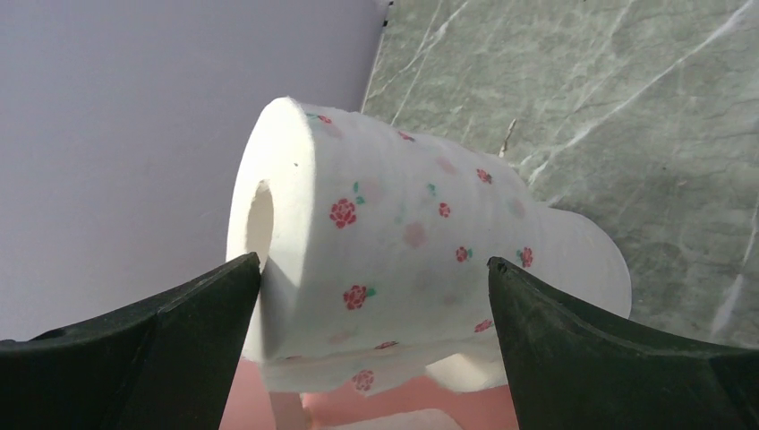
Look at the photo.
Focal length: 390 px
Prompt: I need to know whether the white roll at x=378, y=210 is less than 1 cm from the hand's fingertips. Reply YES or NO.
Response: NO

